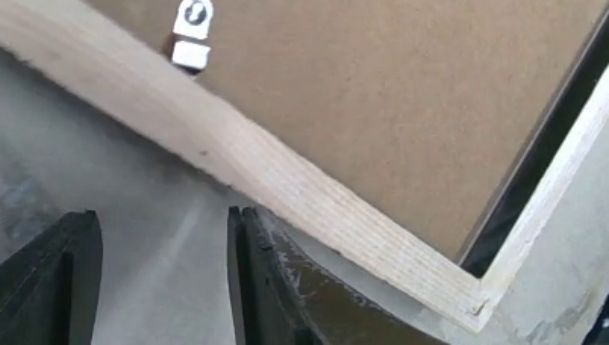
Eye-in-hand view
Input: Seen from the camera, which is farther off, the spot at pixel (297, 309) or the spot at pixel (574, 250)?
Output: spot at pixel (574, 250)
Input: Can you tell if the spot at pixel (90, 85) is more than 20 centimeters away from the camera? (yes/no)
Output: no
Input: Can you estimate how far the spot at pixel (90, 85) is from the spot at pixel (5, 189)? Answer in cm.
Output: 3.5
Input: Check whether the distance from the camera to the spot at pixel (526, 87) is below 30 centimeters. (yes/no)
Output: yes
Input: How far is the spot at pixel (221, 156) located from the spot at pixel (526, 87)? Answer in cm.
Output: 11.3
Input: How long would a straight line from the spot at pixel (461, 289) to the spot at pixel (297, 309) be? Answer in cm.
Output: 12.8
